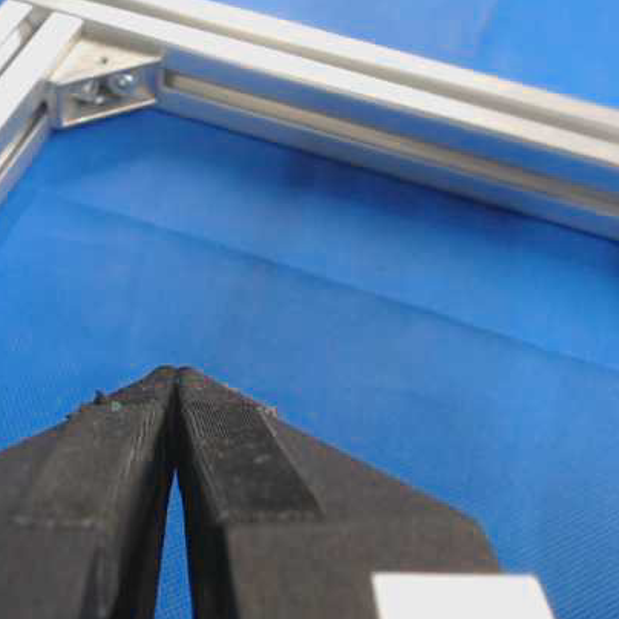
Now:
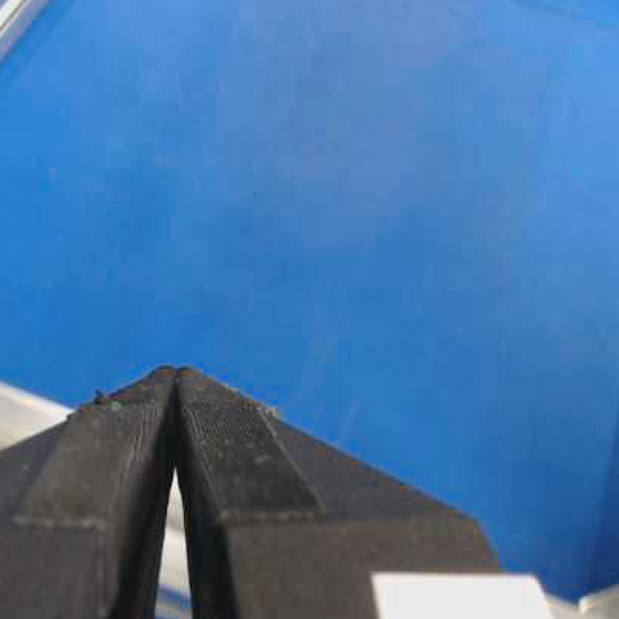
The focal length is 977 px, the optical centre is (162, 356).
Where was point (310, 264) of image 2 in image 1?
out of view
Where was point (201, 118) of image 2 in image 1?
hidden
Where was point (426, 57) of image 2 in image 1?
[383, 423]
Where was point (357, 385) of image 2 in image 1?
out of view
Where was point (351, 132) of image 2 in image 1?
hidden
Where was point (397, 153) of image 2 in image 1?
hidden
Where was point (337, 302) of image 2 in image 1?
out of view
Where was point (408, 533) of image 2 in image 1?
on the gripper
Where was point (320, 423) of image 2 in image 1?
out of view
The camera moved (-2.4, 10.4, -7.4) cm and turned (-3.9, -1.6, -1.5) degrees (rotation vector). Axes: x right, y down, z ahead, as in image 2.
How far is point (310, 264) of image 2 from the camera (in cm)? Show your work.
In image 1: out of view, so can't triangulate
Depth by eye ≈ 28.1 cm
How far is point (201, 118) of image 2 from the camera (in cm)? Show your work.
In image 1: hidden, so can't triangulate
Depth by eye ≈ 31.2 cm
